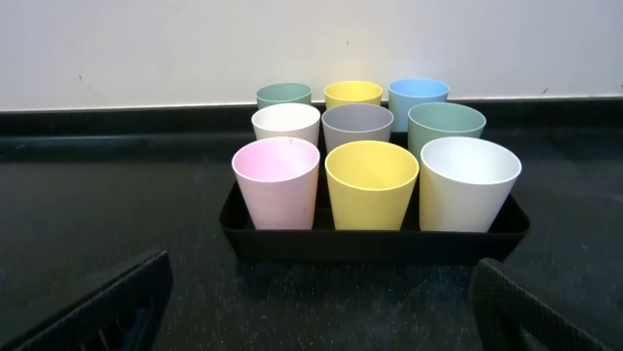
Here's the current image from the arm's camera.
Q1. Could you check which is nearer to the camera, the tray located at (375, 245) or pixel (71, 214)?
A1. Should be the tray located at (375, 245).

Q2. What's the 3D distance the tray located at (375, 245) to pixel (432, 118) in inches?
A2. I'd say 7.5 inches.

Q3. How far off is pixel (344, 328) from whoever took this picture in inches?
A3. Looks like 9.3 inches.

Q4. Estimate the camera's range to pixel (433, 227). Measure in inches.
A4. Approximately 11.1 inches.

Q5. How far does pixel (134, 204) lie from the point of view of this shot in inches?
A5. 15.1 inches.

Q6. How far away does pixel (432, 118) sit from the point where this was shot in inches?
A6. It's roughly 14.8 inches from the lens.

